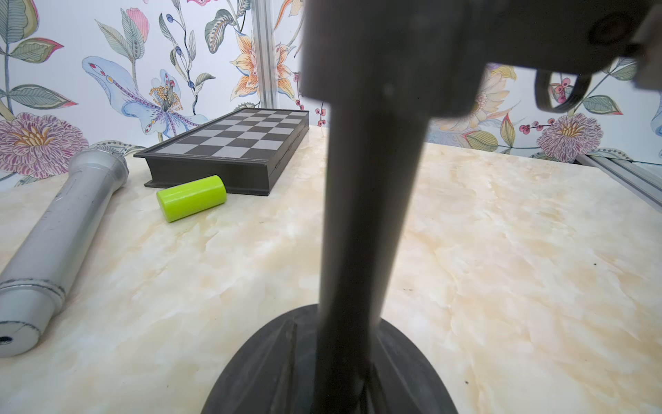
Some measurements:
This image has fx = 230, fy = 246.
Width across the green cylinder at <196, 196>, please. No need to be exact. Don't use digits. Twenty-nine millimetres.
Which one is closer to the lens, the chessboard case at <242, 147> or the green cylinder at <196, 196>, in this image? The green cylinder.
